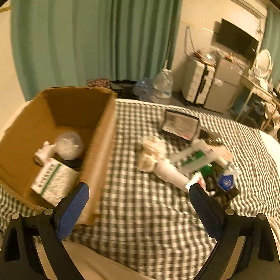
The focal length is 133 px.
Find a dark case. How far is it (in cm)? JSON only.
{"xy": [179, 126], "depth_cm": 37.1}
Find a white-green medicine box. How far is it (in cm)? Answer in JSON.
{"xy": [54, 180], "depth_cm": 19.0}
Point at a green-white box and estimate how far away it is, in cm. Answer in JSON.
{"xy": [195, 158], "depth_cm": 32.7}
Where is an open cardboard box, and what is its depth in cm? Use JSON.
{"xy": [101, 137], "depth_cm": 20.7}
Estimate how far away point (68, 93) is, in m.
0.279
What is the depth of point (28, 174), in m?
0.256
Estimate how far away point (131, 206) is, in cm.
26.1
